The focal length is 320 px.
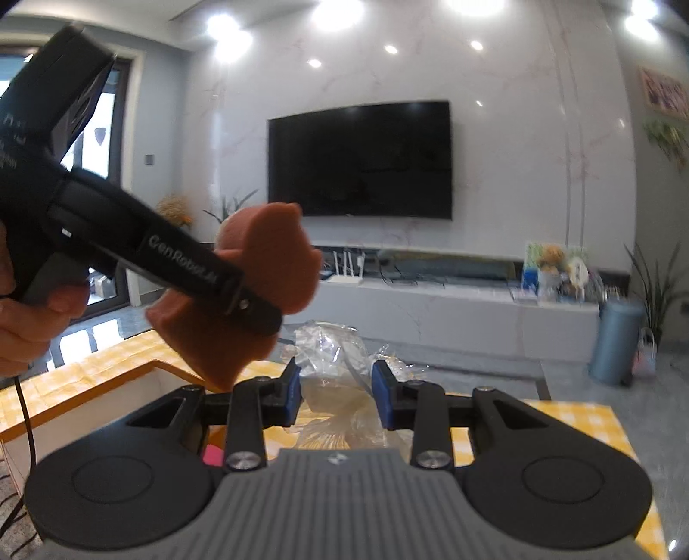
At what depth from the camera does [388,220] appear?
1.91 meters

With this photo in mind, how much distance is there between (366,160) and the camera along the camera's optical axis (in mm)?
1775

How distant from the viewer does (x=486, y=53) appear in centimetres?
139.5

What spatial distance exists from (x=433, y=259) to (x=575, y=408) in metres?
1.48

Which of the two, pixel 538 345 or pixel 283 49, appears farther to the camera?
pixel 283 49

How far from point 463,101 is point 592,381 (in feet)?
5.51

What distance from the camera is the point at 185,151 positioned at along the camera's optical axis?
2475 mm

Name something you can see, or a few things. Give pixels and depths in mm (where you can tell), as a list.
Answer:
- clear plastic bag (332, 353)
- orange-rimmed box (142, 375): 415 mm

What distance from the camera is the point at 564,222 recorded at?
1477 millimetres

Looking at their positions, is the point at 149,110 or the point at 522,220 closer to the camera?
the point at 522,220

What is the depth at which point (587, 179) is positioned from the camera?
135.4 cm

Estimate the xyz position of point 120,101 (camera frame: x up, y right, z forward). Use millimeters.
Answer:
(1669, -1945, 1986)

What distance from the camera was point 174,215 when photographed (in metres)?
2.39

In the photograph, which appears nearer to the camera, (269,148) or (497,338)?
(497,338)

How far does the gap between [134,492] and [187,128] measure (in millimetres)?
3118

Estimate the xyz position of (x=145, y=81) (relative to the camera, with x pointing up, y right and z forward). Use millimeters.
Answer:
(1869, -1747, 2042)

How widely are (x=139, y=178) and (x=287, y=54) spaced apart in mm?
1601

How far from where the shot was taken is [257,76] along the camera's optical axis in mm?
2037
